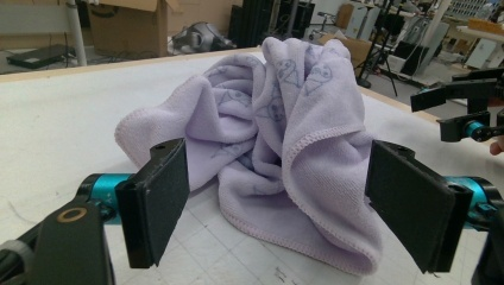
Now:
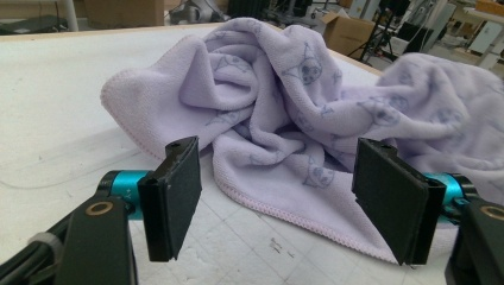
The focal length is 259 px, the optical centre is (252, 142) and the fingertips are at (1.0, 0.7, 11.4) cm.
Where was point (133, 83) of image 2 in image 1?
[146, 122]
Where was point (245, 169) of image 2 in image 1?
[249, 199]
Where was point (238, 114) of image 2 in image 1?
[241, 146]
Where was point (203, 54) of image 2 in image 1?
[209, 92]
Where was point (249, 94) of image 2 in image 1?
[251, 127]
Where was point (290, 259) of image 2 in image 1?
out of view
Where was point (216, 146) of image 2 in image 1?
[222, 178]
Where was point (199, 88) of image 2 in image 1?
[205, 123]
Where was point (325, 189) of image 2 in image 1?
[325, 216]
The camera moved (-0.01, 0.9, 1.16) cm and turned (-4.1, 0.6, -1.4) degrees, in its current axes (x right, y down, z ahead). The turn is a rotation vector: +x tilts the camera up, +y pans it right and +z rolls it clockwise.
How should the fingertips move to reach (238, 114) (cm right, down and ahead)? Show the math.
Match in image 1: (241, 146)
Lens distortion: small
Corrected for the turn = (241, 146) rotated by (4.1, -0.6, 1.4) degrees = (238, 127)
Shift in y = 127 - 114 = 13 px
Pixels from centre = 127 - 142 = -15 px
Depth = (focal length · move down - pixels from centre · move ahead) / shift = (259 · 0.9 - (-15) · 1.16) / 13 = (233.1 - (-17.4)) / 13 = 250.5 / 13 = 19.3 cm
Right of the camera = (x - centre x) · depth / focal length = (238 - 252) · 19.3 / 259 = -1.0 cm
Down from the camera = (y - centre y) · depth / focal length = (114 - 142) · 19.3 / 259 = -2.1 cm
Offset = (right, down, depth) - fingertips = (-1.0, -2.1, 19.3) - (1.0, 0.7, 11.4) = (-2.0, -2.8, 7.9) cm
Between the fingers? no
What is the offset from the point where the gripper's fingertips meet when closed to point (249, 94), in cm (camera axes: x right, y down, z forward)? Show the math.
Match in image 1: (251, 127)
Lens distortion: small
Corrected for the turn = (251, 127) rotated by (4.1, -0.6, 1.4) degrees = (249, 108)
Shift in y = 108 - 94 = 14 px
Pixels from centre = 108 - 142 = -34 px
Depth = (focal length · move down - pixels from centre · move ahead) / shift = (259 · 0.9 - (-34) · 1.16) / 14 = (233.1 - (-39.44)) / 14 = 272.54 / 14 = 19.5 cm
Right of the camera = (x - centre x) · depth / focal length = (249 - 252) · 19.5 / 259 = -0.2 cm
Down from the camera = (y - centre y) · depth / focal length = (94 - 142) · 19.5 / 259 = -3.6 cm
Offset = (right, down, depth) - fingertips = (-0.2, -3.6, 19.5) - (1.0, 0.7, 11.4) = (-1.2, -4.3, 8.1) cm
Between the fingers? no
